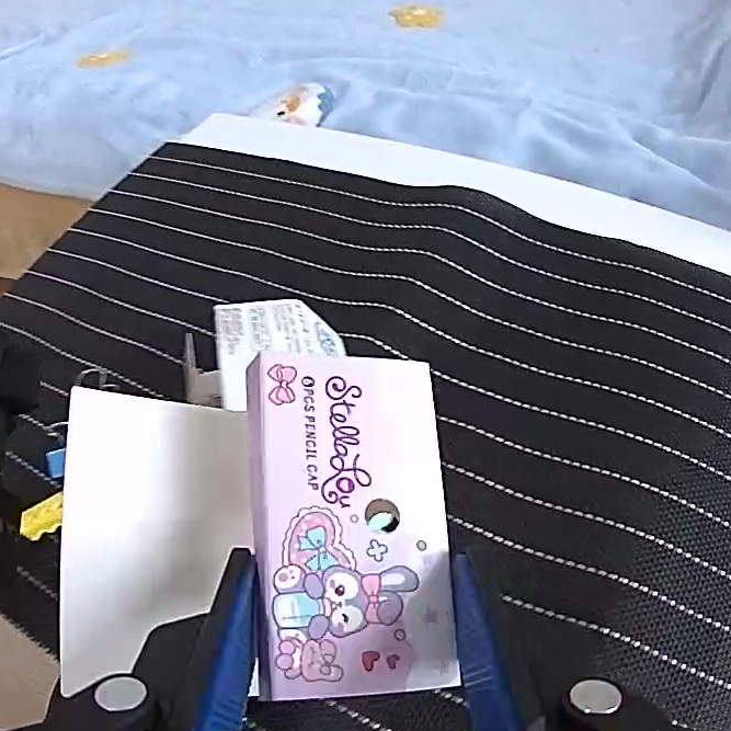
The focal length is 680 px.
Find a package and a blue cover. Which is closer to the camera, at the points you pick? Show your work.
Package: at (342, 437), depth ≈ 12.3 cm
Blue cover: at (68, 42), depth ≈ 74.7 cm
Comparison: 12.3 < 74.7
Closer: package
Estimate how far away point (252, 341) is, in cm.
24.4
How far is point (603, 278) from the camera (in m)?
0.309
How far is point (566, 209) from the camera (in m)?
0.345
